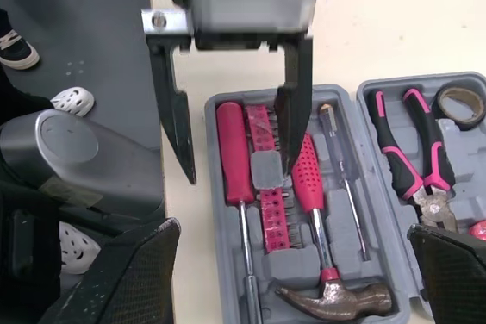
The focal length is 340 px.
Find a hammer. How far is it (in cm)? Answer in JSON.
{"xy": [338, 304], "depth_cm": 22.1}
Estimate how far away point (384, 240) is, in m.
0.235
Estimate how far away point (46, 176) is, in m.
0.341
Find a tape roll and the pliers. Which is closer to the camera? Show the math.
Tape roll: pixel (457, 93), depth ≈ 29.5 cm
Pliers: pixel (426, 192), depth ≈ 25.8 cm
Comparison: 25.8 < 29.5
Closer: pliers
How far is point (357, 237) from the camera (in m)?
0.239
